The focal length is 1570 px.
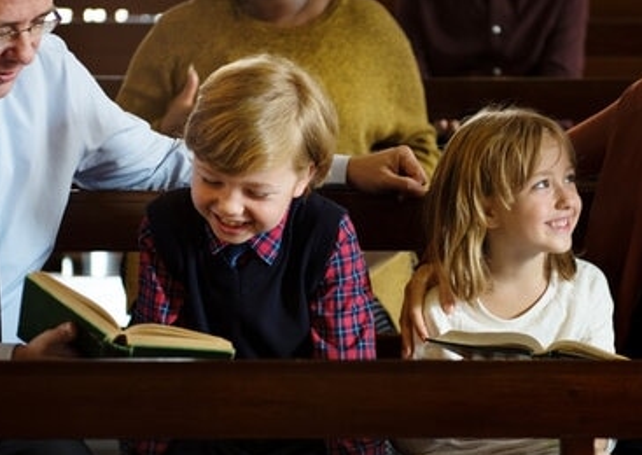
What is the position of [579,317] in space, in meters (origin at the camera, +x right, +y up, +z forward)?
(0.42, -0.15, 2.53)

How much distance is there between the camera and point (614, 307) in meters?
2.68

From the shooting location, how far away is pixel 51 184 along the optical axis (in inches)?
108

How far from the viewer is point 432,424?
75.4 inches

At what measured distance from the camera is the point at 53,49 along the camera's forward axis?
282cm

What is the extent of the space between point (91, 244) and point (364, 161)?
55 cm

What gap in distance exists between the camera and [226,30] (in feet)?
12.4

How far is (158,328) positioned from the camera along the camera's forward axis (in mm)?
2141

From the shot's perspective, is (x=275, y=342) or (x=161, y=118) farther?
(x=161, y=118)

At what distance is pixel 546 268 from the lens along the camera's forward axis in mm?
2603

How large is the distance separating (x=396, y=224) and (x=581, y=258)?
1.15 ft

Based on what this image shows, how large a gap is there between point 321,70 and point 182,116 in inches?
17.7

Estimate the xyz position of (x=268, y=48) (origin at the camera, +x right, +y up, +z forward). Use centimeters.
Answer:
(-13, 43, 377)

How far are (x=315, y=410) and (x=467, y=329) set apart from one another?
0.68 m

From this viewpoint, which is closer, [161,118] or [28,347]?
[28,347]

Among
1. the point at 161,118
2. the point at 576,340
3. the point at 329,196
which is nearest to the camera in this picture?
the point at 576,340

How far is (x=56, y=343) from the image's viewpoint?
215cm

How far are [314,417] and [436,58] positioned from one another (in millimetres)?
3067

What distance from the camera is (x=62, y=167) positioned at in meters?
2.77

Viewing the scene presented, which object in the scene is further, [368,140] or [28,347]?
[368,140]

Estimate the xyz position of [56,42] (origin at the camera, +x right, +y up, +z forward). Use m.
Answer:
(-0.48, 0.34, 2.87)

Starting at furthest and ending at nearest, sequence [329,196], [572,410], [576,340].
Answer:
[329,196]
[576,340]
[572,410]

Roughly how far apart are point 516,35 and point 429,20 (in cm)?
27
